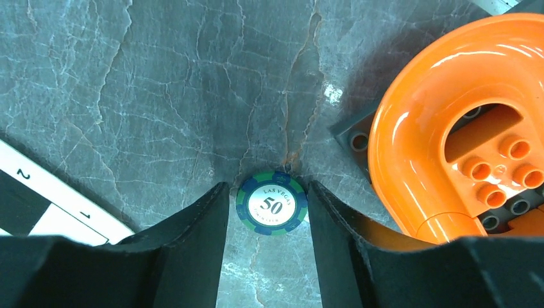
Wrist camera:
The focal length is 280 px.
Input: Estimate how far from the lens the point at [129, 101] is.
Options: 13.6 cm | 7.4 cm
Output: 13.6 cm
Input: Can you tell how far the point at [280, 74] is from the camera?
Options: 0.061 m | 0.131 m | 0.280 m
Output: 0.131 m
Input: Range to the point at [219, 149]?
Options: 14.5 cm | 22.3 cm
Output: 14.5 cm
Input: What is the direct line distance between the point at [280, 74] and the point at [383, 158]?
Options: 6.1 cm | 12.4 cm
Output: 6.1 cm
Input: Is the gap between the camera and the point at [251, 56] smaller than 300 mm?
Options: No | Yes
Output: Yes
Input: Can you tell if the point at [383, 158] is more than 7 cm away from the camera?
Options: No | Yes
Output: Yes
